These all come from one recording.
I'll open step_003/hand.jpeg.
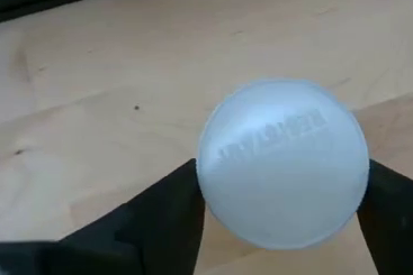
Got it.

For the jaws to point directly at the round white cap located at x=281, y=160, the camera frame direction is up.
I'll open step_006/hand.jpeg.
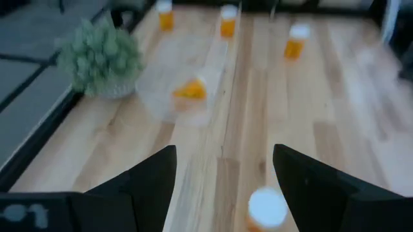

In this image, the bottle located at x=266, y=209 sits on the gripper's right.
